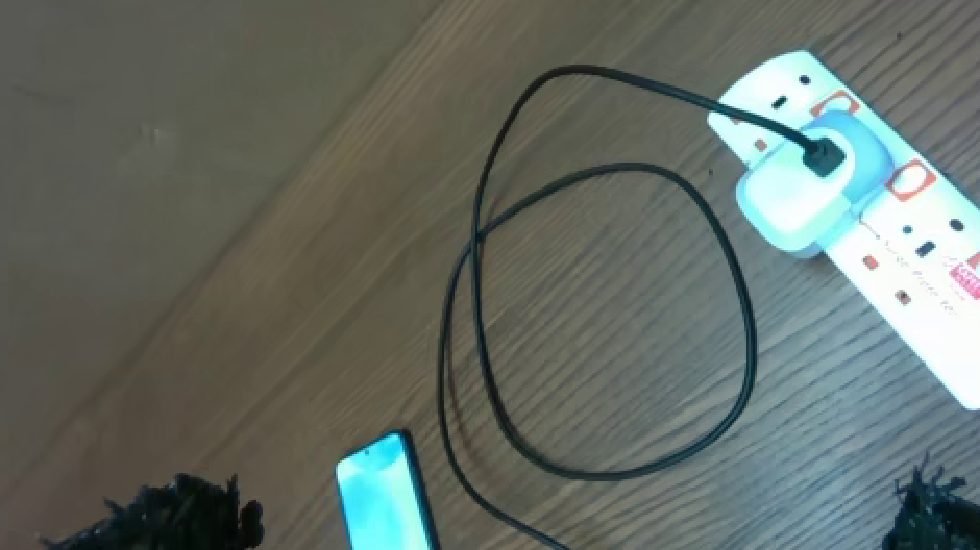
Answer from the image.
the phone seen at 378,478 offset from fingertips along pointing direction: 31.0 centimeters
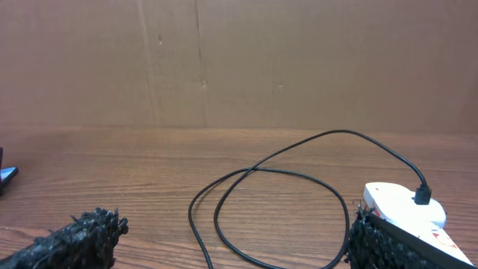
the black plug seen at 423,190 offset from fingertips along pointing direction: 15.2 centimeters
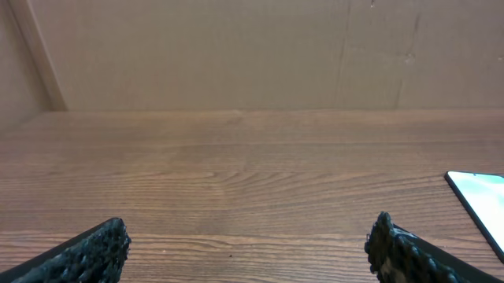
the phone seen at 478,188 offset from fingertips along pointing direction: 21.4 centimeters
